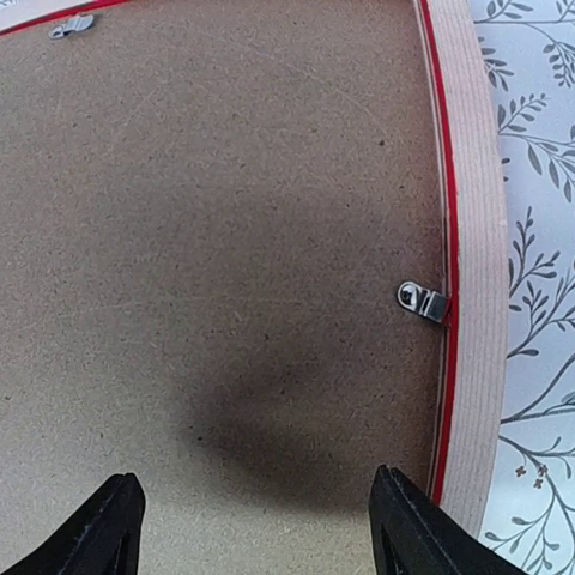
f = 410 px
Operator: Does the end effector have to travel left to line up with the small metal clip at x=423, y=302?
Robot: No.
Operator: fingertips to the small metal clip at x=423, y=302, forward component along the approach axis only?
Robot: Around 3.5 centimeters.
